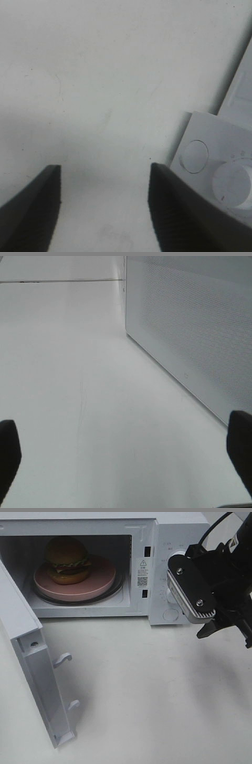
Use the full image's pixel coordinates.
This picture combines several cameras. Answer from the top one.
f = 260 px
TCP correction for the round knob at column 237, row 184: Right by 10.9 cm; down by 5.6 cm.
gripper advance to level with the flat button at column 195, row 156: 14.7 cm.
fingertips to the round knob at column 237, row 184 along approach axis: 7.6 cm.
